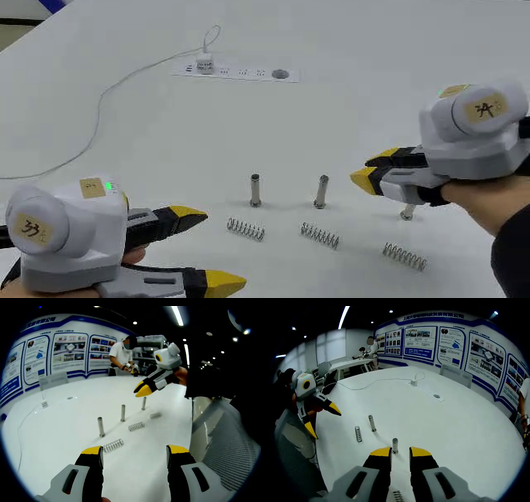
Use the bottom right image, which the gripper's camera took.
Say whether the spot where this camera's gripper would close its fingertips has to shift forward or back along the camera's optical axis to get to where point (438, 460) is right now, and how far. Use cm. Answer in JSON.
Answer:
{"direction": "forward", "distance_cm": 5.3}

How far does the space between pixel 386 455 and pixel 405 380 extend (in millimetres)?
593

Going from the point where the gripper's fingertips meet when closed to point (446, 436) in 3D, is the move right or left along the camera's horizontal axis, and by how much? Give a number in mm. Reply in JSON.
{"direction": "right", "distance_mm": 145}

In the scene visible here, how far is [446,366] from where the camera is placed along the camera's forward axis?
864 mm

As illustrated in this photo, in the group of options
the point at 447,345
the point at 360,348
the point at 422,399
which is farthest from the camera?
the point at 360,348

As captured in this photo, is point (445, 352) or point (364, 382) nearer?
point (364, 382)

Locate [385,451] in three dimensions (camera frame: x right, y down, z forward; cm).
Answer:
(-1.8, 5.1, 8.9)

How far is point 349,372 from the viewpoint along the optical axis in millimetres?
3309

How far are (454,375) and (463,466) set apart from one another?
0.99 meters

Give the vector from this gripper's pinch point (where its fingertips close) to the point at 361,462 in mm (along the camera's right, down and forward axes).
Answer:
(-102, 75, 37)

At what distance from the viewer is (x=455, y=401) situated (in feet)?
1.42

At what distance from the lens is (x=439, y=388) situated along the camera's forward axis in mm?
554

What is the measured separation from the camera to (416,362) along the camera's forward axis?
2.38 metres

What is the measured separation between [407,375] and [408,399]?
0.40 metres

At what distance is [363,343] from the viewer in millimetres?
3282

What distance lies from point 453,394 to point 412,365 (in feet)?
7.90

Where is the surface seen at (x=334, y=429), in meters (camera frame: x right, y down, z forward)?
(-0.231, 0.078, 0.228)

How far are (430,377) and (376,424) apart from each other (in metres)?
0.70

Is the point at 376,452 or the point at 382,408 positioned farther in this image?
the point at 382,408

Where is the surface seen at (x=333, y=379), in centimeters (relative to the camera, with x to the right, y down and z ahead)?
(-57.8, -23.6, 54.3)

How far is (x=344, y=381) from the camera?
23.22 inches

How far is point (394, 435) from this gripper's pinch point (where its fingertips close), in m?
0.12

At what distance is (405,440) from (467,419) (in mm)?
313

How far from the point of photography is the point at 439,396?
1.492 feet

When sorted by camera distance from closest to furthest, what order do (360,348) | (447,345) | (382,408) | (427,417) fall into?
(427,417) < (382,408) < (447,345) < (360,348)

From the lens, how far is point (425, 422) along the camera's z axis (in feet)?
0.96

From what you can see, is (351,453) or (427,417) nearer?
(351,453)
